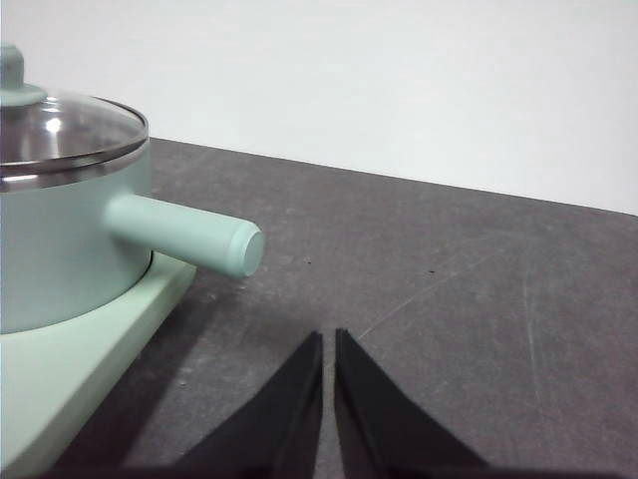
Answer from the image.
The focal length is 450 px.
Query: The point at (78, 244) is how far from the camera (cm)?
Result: 23.9 centimeters
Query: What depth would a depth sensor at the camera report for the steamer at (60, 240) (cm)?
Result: 23.0 centimeters
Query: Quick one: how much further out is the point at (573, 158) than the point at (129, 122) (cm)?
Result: 40.0 centimeters
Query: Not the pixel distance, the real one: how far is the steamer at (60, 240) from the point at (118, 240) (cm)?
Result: 3.2 centimeters
